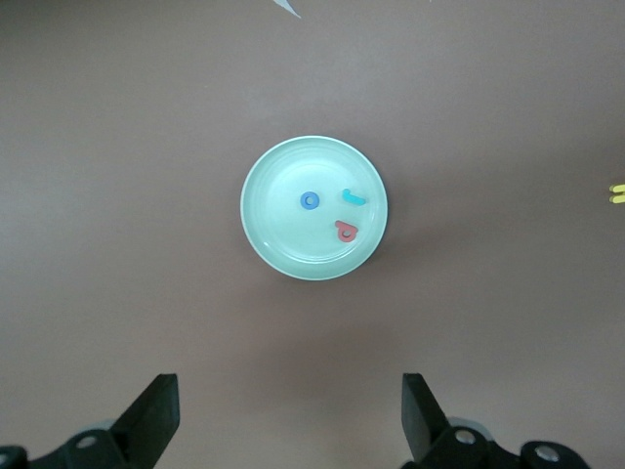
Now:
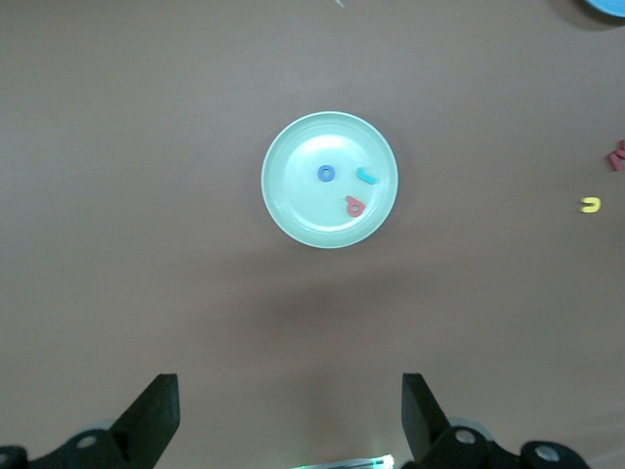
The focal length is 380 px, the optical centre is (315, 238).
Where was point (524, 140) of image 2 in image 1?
[530, 131]
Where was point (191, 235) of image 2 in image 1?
[184, 281]
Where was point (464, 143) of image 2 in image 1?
[459, 145]
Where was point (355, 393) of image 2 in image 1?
[377, 419]
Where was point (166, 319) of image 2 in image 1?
[175, 363]
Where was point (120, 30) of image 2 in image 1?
[77, 86]
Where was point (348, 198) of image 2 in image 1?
[337, 223]
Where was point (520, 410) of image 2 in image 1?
[563, 424]
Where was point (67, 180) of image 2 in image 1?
[57, 242]
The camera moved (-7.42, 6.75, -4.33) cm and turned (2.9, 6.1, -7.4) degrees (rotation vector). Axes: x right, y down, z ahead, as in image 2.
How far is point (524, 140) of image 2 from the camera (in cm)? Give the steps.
In image 1: (530, 131)
Lens distortion: small
With the camera's turn undone = (530, 131) rotated by (-2.9, -6.1, 7.4) degrees = (487, 181)
Disparity in y = 181 − 140 = 41 px
Pixels from centre = 181 − 238 = -57 px
Depth = (focal length × move down − pixels from centre × move ahead) ÷ disparity = (380 × 6.75 − (-57) × (-4.33)) ÷ 41 = (2565 − 246.81) ÷ 41 = 2318.19 ÷ 41 = 56.5 cm
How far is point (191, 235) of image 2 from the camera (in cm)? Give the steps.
In image 1: (184, 281)
Lens distortion: small
With the camera's turn undone = (184, 281) rotated by (-2.9, -6.1, 7.4) degrees = (130, 282)
Disparity in x = 130 − 191 = -61 px
Pixels from centre = 130 − 315 = -185 px
Depth = (focal length × move right − pixels from centre × move ahead) ÷ disparity = (380 × (-7.42) − (-185) × (-4.33)) ÷ (-61) = (-2819.6 − 801.05) ÷ (-61) = -3620.65 ÷ (-61) = 59.4 cm
